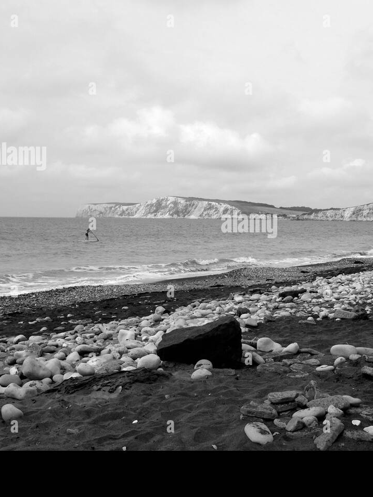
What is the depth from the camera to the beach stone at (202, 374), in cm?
536.7
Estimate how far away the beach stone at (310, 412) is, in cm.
395.7
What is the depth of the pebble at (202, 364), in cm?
571.5
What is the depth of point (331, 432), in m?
3.541
